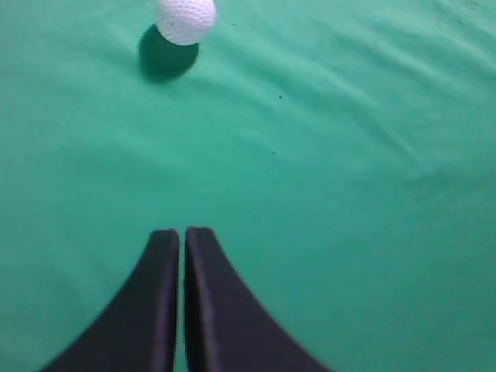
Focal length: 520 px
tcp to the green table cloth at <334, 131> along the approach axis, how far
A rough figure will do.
~23 cm
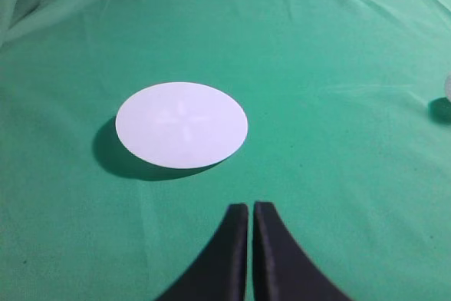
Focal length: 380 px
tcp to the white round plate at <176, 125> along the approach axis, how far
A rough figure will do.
~22 cm
